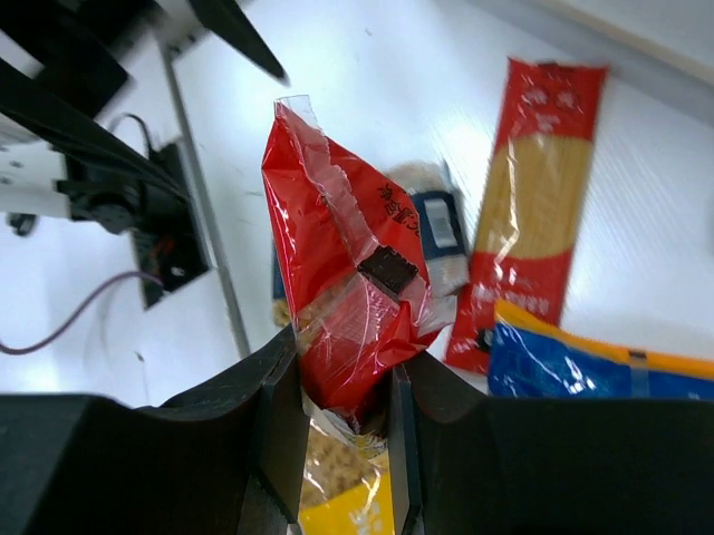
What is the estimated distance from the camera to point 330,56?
518 millimetres

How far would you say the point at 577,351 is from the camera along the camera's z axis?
32.5cm

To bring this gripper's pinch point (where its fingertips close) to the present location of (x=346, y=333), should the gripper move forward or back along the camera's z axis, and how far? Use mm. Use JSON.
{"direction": "back", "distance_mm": 46}

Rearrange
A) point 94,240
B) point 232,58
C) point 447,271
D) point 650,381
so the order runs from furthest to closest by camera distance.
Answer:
point 94,240
point 232,58
point 447,271
point 650,381

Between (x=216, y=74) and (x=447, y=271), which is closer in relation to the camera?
(x=447, y=271)

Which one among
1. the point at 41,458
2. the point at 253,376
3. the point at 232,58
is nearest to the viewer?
the point at 41,458

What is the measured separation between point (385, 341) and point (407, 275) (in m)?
0.017

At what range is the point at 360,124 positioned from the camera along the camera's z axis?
1.593 feet

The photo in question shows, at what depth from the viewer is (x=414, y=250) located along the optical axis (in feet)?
0.364

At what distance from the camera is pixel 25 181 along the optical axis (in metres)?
0.410

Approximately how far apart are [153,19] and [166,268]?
1.169 ft

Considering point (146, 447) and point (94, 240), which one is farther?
point (94, 240)

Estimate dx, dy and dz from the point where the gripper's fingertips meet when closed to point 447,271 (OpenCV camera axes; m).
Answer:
(0.074, -0.013, 0.223)

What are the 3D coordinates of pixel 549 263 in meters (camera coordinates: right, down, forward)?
(0.152, -0.001, 0.364)

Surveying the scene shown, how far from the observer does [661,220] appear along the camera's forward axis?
0.353 m

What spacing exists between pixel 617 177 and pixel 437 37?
23.8 cm

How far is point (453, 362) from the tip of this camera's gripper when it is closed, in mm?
256

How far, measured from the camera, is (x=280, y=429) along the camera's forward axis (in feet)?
0.299

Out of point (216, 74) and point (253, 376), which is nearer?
point (253, 376)

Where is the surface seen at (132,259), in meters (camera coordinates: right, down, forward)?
(-0.318, -0.007, 0.589)

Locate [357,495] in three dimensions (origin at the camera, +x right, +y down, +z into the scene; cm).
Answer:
(-0.8, 19.6, 36.8)

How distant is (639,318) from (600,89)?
0.650 feet

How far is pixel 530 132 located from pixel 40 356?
0.720m

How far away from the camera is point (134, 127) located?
62.8 cm

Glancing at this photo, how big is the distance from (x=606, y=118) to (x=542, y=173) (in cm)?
7.9

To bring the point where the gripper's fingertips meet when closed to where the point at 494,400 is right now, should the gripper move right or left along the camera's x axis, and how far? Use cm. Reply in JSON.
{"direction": "right", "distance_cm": 1.7}

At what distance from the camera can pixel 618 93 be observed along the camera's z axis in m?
0.381
